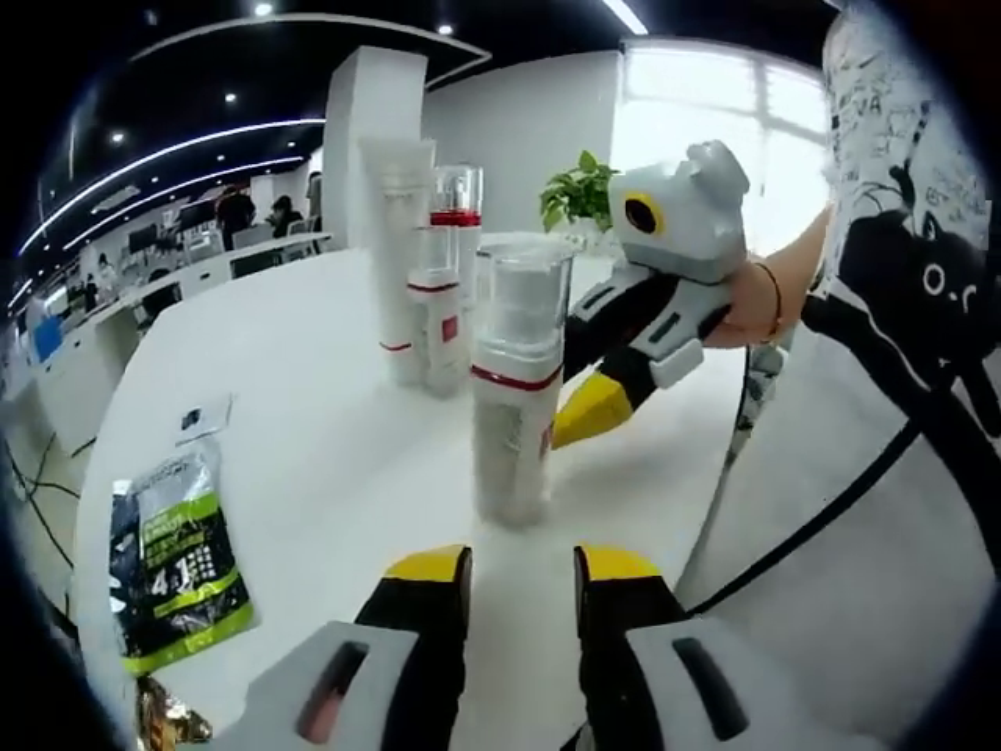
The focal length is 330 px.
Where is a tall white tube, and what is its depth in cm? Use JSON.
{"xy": [516, 371], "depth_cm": 10.9}
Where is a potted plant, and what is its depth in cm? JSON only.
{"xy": [574, 196], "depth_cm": 98.5}
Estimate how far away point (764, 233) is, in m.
1.610
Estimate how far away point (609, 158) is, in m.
1.942
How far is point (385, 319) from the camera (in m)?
0.221
